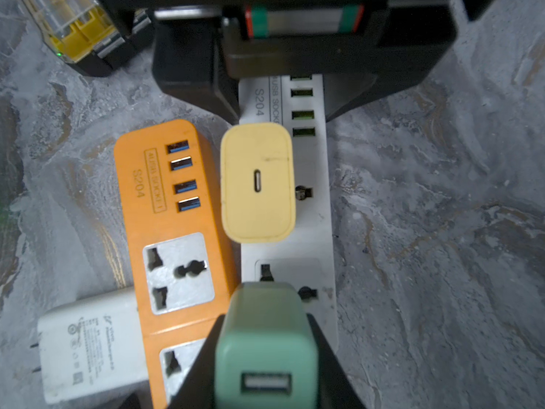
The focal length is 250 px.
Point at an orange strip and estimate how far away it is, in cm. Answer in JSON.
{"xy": [170, 211], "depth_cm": 13.3}
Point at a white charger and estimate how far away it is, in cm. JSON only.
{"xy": [90, 346], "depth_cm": 13.0}
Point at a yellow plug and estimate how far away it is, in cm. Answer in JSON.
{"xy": [257, 183], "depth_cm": 9.3}
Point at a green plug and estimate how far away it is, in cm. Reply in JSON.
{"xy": [265, 351], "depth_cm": 6.1}
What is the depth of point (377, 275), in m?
0.156
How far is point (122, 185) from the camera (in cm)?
13.5
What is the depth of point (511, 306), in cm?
15.4
